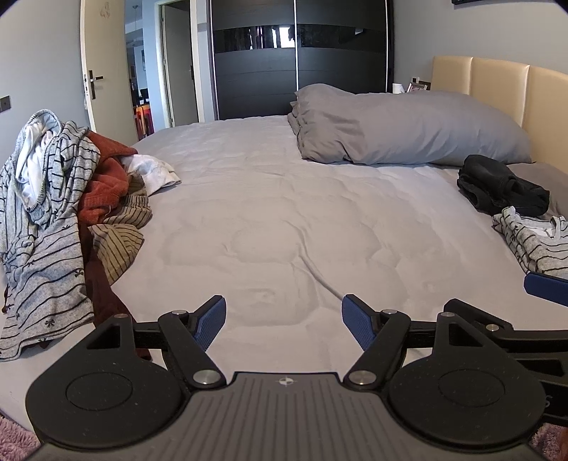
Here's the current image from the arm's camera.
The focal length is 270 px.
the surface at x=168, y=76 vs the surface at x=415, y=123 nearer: surface at x=415, y=123
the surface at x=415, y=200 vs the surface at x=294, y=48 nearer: surface at x=415, y=200
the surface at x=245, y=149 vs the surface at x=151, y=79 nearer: surface at x=245, y=149
